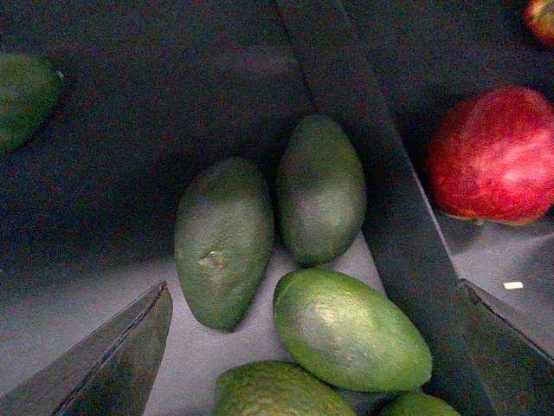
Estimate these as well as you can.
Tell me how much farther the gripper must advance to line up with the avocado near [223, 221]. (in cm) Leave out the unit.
8.0

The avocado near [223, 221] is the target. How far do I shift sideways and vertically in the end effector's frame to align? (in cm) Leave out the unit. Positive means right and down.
[-3.6, 2.6]

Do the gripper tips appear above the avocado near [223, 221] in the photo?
no

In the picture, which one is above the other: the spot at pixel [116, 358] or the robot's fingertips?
the robot's fingertips

